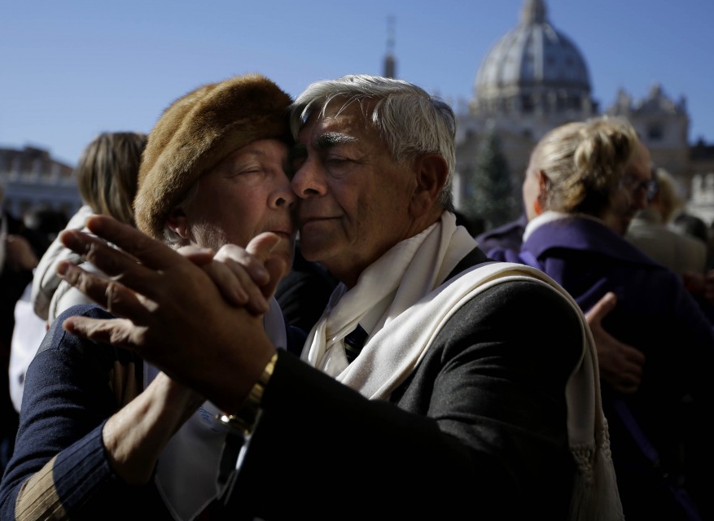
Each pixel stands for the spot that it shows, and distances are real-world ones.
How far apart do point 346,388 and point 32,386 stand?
1.91 ft

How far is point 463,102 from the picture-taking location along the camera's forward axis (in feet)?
209

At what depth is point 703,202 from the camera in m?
35.9

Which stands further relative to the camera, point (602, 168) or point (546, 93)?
point (546, 93)

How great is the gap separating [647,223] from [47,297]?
1799mm

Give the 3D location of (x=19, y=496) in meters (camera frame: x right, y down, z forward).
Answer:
(-0.42, 0.29, 1.09)

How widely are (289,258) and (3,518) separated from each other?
1.87 ft

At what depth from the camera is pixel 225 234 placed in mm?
1400

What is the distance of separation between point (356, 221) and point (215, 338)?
492 millimetres

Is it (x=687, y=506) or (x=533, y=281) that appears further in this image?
(x=687, y=506)

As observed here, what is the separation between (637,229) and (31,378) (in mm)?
1985

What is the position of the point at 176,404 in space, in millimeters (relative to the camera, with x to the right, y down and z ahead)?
(-193, 155, 937)

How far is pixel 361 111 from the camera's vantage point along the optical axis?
50.3 inches

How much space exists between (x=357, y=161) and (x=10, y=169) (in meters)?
54.1

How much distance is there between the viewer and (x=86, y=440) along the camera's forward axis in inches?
40.5

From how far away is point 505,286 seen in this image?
1073mm

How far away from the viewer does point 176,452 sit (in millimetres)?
1162

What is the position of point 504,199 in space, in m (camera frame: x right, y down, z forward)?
(7.22, -2.97, 42.68)

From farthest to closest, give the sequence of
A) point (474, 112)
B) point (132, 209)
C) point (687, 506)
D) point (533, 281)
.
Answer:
point (474, 112) > point (132, 209) > point (687, 506) > point (533, 281)

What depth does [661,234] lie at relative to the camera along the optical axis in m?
2.70

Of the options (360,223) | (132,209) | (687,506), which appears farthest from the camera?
(132,209)

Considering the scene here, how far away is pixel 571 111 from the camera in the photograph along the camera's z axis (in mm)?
63851

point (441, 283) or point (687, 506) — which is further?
point (687, 506)
